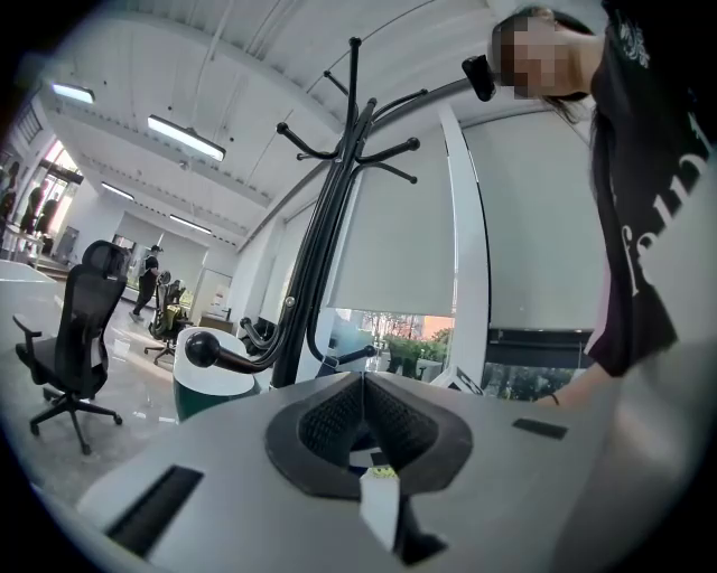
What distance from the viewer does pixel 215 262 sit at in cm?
348.4

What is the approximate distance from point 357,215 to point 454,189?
2.555 ft

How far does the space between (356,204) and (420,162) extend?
0.577 m

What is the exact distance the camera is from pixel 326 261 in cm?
24.2

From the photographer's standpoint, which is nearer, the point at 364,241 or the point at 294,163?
the point at 364,241

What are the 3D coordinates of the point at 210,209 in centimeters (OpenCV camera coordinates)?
(-341.4, -176.2, 289.2)

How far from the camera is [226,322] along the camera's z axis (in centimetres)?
208.5

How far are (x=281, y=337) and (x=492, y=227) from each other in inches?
34.57

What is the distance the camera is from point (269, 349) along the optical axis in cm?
16.7

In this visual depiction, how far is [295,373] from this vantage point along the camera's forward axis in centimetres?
19.8

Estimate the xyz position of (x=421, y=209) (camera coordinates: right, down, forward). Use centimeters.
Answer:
(34.1, -43.0, 86.1)

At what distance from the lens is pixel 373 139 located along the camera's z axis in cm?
127.7

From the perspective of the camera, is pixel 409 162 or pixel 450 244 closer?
pixel 450 244

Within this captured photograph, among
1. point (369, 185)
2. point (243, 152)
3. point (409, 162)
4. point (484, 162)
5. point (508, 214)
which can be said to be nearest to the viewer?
point (508, 214)

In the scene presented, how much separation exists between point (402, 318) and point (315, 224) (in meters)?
0.808

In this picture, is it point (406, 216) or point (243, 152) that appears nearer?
point (406, 216)

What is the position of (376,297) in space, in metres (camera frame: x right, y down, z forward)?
(0.087, 0.053, 0.883)

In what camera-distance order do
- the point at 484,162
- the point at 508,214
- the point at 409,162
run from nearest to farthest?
the point at 508,214 < the point at 484,162 < the point at 409,162

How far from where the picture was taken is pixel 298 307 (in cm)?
20.3

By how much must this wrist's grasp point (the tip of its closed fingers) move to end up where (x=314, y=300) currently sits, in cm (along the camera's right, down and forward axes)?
(-7.2, -3.5, 11.8)

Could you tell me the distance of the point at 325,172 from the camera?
1806mm

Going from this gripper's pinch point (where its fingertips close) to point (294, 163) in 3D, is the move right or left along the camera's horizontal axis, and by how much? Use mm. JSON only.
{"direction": "left", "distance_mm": 883}

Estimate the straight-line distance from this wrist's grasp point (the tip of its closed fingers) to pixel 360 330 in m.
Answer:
1.211

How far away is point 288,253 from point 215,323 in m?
1.491

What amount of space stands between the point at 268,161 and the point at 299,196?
0.669 m

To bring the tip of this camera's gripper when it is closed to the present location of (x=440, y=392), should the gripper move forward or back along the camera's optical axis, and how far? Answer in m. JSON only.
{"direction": "back", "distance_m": 0.033}

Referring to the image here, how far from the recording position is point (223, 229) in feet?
11.018
